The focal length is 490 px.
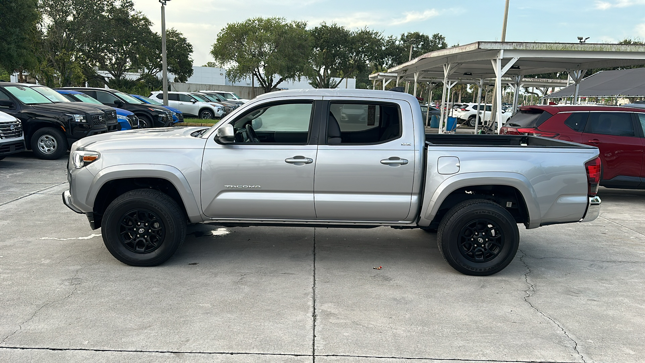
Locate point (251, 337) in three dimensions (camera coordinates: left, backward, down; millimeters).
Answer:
(521, -3586, 1145)

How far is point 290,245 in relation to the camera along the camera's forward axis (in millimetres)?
5848

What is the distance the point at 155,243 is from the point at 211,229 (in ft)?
4.93

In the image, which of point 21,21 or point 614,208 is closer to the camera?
point 614,208

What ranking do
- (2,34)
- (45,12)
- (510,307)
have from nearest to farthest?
1. (510,307)
2. (2,34)
3. (45,12)

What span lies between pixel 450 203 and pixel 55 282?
389 centimetres

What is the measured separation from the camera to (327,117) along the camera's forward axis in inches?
196

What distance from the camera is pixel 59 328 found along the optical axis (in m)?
3.67

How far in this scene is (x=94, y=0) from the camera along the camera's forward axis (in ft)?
127

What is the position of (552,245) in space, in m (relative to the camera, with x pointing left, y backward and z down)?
(-2.90, -6.17, 0.81)

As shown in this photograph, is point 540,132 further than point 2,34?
No

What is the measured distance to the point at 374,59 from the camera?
51.5 m

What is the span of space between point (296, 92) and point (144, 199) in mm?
1853

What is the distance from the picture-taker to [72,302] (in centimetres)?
411

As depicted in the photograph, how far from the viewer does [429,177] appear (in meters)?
4.77

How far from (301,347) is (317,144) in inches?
82.5

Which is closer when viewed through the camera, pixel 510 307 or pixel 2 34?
pixel 510 307

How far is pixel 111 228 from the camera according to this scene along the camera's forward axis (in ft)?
15.9

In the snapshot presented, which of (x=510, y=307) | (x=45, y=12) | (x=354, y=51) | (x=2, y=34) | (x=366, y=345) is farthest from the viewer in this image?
(x=354, y=51)

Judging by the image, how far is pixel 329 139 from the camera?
16.1 feet

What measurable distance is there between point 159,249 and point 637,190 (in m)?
9.77

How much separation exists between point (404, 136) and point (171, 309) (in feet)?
8.79

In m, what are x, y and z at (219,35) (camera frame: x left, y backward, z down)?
(9.33, -44.16, -13.15)
